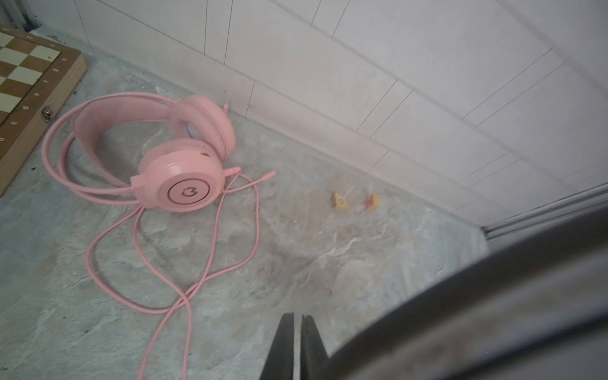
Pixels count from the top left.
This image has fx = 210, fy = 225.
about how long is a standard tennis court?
about 24 metres (78 feet)

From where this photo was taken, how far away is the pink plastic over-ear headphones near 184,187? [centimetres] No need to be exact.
27 centimeters.

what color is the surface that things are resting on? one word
grey

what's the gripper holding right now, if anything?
nothing, it's empty

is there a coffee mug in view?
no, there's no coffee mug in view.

